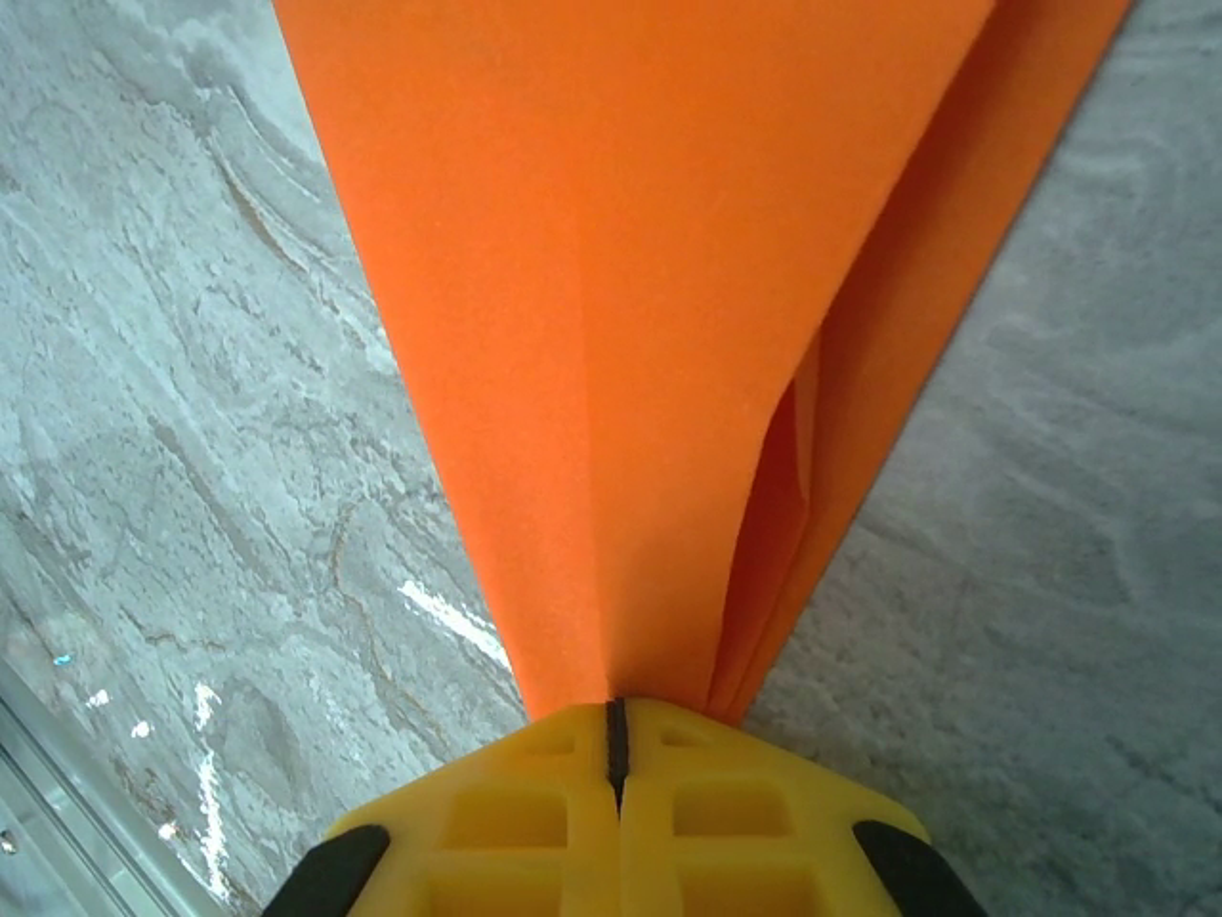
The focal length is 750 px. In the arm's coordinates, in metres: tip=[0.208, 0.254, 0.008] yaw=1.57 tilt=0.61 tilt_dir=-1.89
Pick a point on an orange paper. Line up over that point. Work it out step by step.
Orange paper: at (676, 239)
Spot straight below the gripper: (631, 732)
Gap right in the picture ≈ 0.009 m
Gap up in the picture ≈ 0.060 m
Picture right, in the arm's axes = (cos(yaw), sin(yaw)) = (cos(1.57), sin(1.57)) = (0.001, 1.000)
Picture up, in the arm's axes = (-sin(yaw), cos(yaw)) = (-1.000, 0.001)
Move = gap right × picture right + gap up × picture up = 0.009 × (0.001, 1.000) + 0.060 × (-1.000, 0.001) = (-0.060, 0.009) m
Target = tip + move = (0.208, 0.254) + (-0.060, 0.009) = (0.148, 0.263) m
Distance to move = √((-0.060)² + 0.009²) = 0.061 m
Lined up before moving (within 0.02 m)? 0.061 ≥ 0.02, so no
